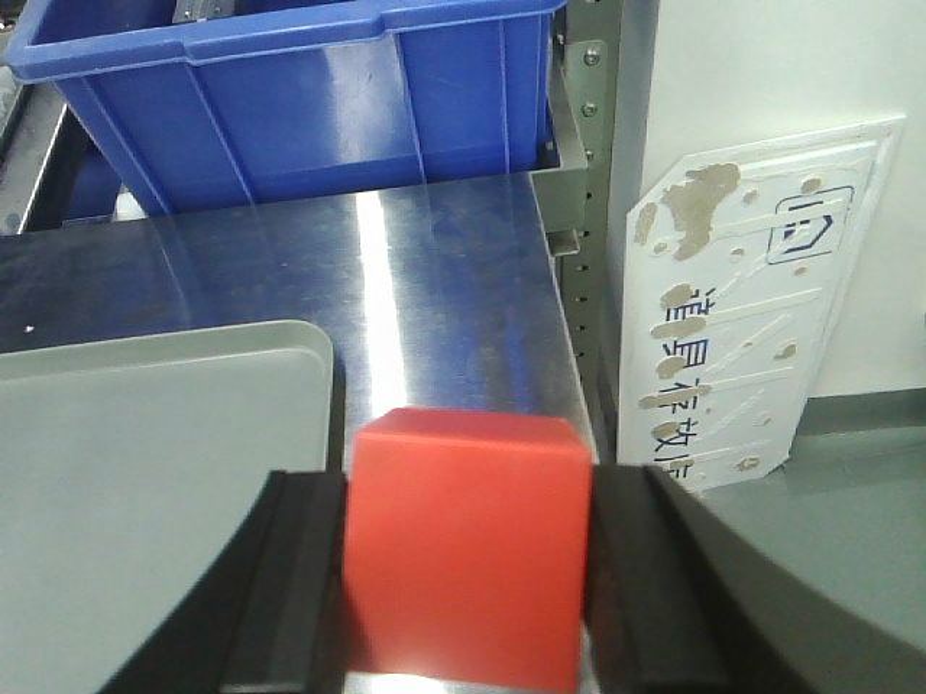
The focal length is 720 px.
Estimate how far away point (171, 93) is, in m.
0.47
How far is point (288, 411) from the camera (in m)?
0.40
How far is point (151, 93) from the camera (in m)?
0.47
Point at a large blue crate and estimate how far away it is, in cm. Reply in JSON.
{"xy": [284, 100], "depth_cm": 48.5}
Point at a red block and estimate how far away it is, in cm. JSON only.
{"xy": [468, 502], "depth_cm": 9.6}
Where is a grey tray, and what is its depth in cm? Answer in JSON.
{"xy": [142, 444], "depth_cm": 39.0}
